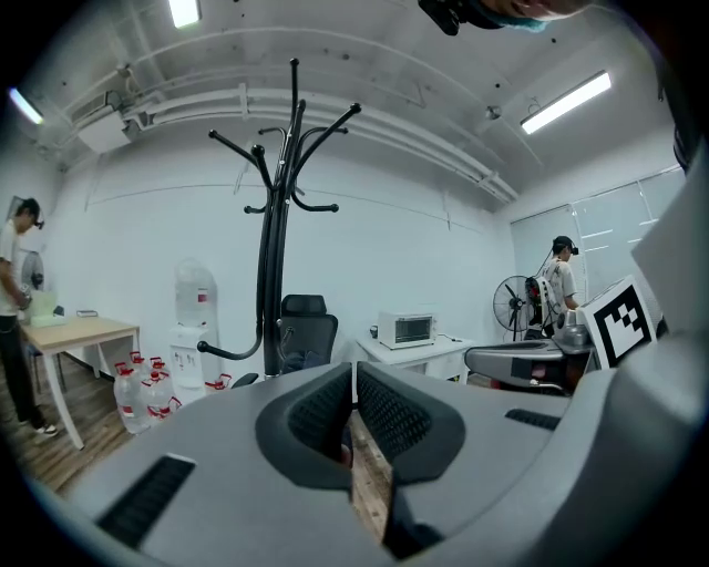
- Which object lies further away from the lens, the spot at pixel [406, 131] or the coat stand near [275, 256]?
A. the coat stand near [275, 256] B. the spot at pixel [406, 131]
- B. the spot at pixel [406, 131]
- Length of the straight line joining the coat stand near [275, 256] and the spot at pixel [252, 228]?
A. 2.04 m B. 1.35 m C. 0.90 m D. 3.06 m
- B. 1.35 m
- Of the spot at pixel [412, 150] and the spot at pixel [238, 240], which has the smaller depth?
A. the spot at pixel [412, 150] B. the spot at pixel [238, 240]
- B. the spot at pixel [238, 240]
- What is the distance between the camera and the spot at pixel [407, 294]?
A. 1.77 m B. 1.13 m
- A. 1.77 m
- Quick sanity check: the spot at pixel [252, 228] more than 0.5 m out from the camera?
A. Yes B. No
- A. Yes
- At what distance from the camera does the spot at pixel [198, 248] appear?
A. 1.19 m B. 5.55 m C. 2.57 m
- A. 1.19 m
- Estimate how far the spot at pixel [407, 294] lies from the spot at pixel [238, 240] in the physical scene.
A. 1.74 m B. 2.77 m
- A. 1.74 m
- Distance of the spot at pixel [209, 315] from the lens?
A. 0.32 m B. 0.61 m C. 1.15 m
- C. 1.15 m
